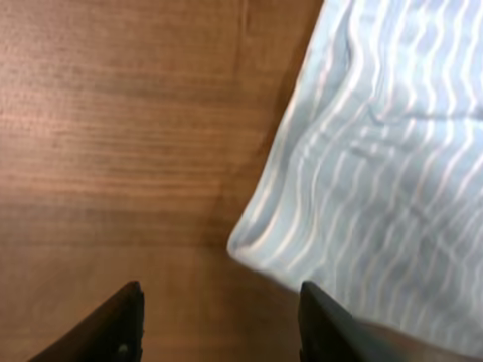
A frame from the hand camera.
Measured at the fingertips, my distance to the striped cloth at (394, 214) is 0.113 metres.
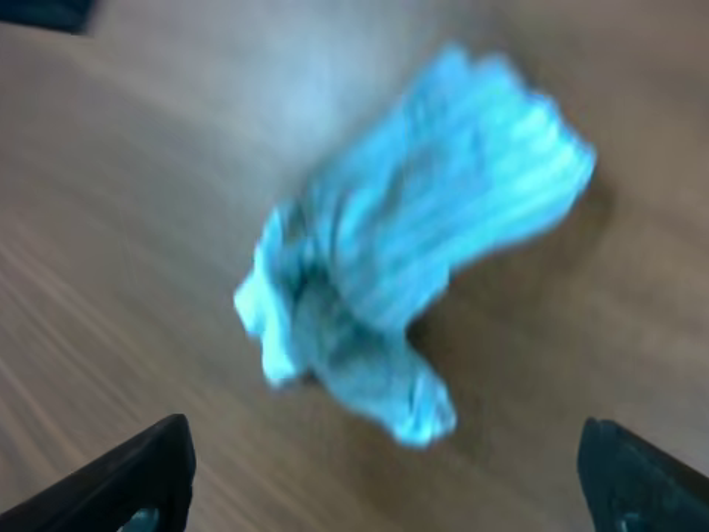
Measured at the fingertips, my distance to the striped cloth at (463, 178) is 0.124 metres.
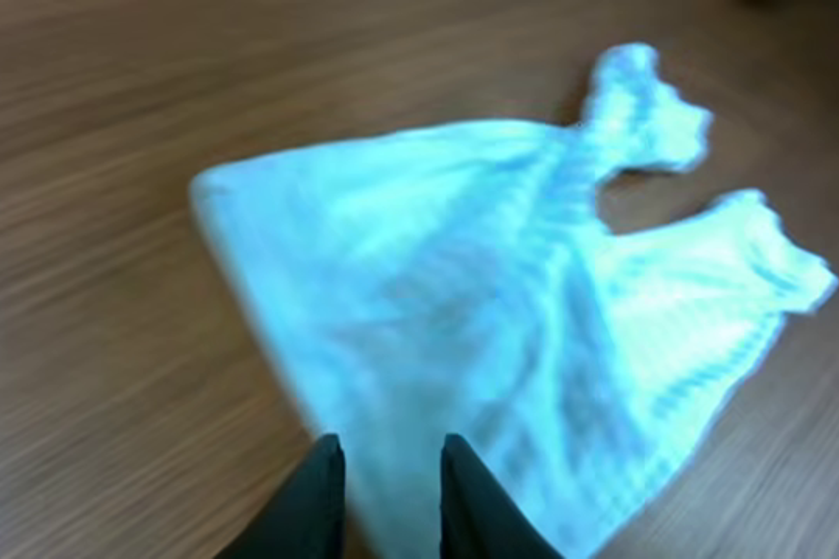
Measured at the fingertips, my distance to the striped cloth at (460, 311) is 0.121 metres.
